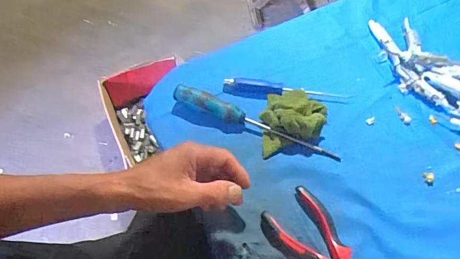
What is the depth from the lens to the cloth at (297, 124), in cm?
54.1
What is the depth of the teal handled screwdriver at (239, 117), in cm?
53.6
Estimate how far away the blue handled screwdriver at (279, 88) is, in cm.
58.2
